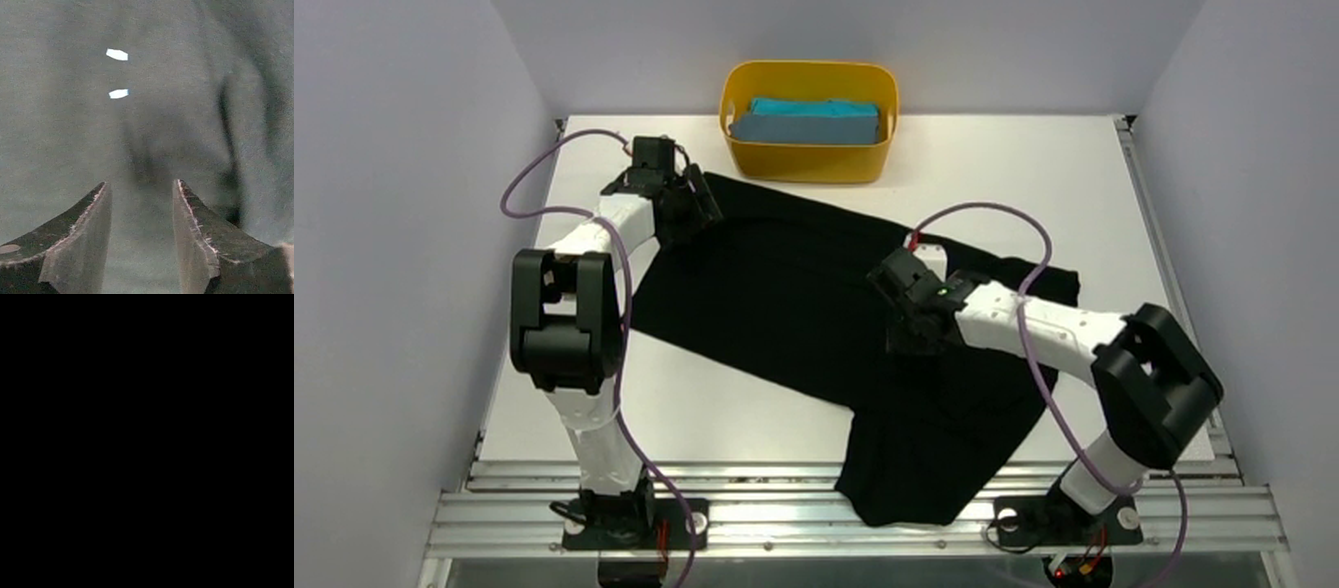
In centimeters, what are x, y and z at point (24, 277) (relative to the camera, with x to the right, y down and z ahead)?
(-1.9, 2.0, 5.0)

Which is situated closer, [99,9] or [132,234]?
[99,9]

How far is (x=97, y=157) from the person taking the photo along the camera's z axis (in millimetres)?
179

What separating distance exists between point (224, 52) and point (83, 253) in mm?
113

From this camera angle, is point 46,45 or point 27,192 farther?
point 27,192

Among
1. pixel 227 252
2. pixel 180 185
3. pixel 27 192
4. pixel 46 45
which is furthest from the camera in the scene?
pixel 27 192

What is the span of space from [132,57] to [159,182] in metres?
0.071

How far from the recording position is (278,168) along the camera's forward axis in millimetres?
173

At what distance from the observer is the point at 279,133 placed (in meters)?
0.164

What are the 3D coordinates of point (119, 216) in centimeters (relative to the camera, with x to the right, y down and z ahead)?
(-1.6, 4.2, 19.3)

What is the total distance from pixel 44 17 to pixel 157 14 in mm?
54

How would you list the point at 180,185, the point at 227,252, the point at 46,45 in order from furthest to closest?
the point at 46,45
the point at 180,185
the point at 227,252

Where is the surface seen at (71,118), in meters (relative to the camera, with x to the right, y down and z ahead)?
(-0.040, -0.015, 0.171)

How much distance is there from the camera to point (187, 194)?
12.3 centimetres

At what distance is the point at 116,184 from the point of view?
18.5 cm

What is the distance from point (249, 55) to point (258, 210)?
0.294 feet

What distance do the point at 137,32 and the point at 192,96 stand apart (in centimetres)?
4.1

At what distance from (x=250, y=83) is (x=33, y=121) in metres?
0.116

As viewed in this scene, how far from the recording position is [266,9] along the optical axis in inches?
5.64

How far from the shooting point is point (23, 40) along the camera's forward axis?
0.515ft

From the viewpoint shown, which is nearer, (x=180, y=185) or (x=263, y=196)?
(x=180, y=185)

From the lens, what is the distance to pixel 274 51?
14.9 centimetres

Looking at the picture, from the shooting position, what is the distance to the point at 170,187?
0.603ft
